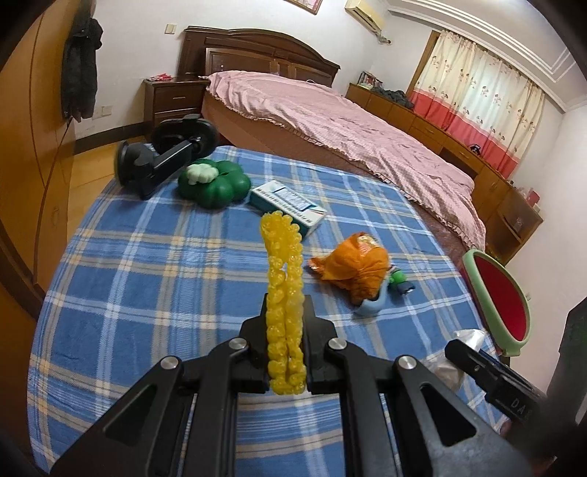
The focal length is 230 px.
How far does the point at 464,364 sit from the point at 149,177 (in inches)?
14.27

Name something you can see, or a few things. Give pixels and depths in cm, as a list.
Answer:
- small green toy (400,281): 23.8 cm
- blue plaid cloth (147,275): 17.2 cm
- black holder (158,161): 22.7 cm
- orange crumpled wrapper (352,268): 21.0 cm
- teal box (290,206): 27.0 cm
- green clover-shaped box (213,184): 24.6 cm

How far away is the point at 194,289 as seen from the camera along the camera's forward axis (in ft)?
0.590

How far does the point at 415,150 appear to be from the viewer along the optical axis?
4.431 feet

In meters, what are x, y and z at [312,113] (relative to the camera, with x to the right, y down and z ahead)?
(0.117, -0.702, 1.080)

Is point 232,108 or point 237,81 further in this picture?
point 237,81

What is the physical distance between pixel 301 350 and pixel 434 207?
845mm

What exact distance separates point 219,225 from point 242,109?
1191 mm

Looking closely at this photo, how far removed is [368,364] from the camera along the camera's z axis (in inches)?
2.52

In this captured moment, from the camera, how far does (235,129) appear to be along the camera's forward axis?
4.035 ft

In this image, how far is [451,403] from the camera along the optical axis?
4.1 cm

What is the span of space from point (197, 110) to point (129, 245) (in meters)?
1.665

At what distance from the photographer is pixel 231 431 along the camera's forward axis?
0.138 ft

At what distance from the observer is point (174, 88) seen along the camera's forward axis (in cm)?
113.9

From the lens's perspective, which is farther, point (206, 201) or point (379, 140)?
point (379, 140)

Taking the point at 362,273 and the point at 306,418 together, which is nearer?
the point at 306,418

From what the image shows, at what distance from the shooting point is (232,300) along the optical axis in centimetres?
18.4

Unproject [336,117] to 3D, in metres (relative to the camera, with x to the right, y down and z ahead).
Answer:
(0.302, -0.835, 1.315)
